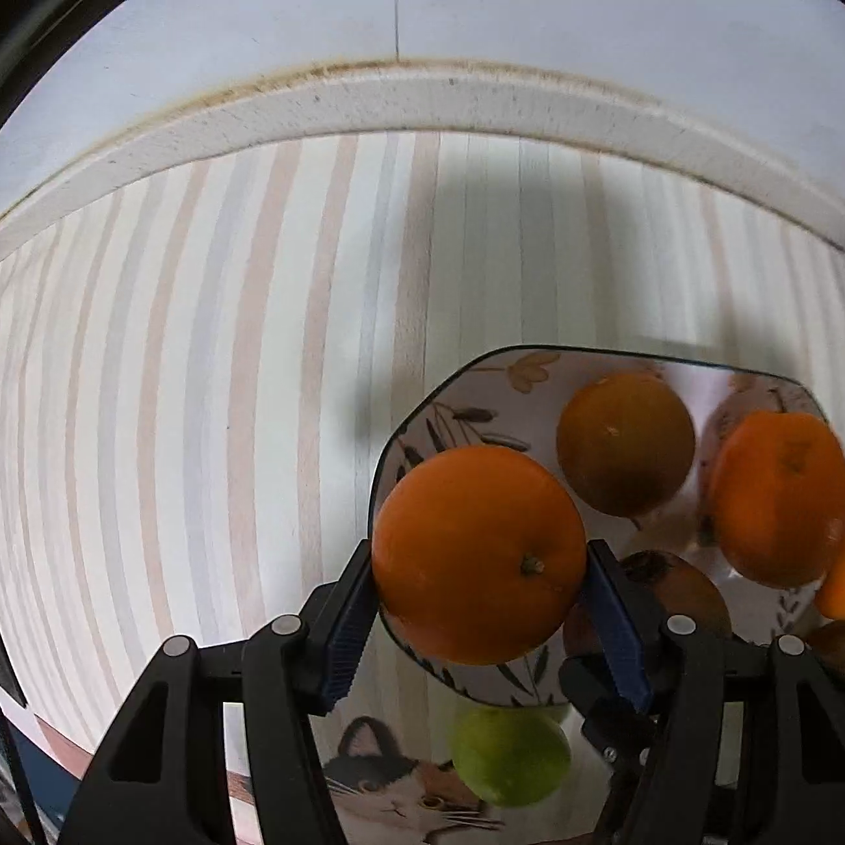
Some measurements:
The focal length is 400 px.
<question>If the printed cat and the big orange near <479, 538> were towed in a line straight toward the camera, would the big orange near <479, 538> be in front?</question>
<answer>yes</answer>
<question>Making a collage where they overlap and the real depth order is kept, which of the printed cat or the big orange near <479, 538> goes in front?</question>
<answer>the big orange</answer>
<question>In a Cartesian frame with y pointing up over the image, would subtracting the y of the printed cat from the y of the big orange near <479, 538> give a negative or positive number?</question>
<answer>positive</answer>
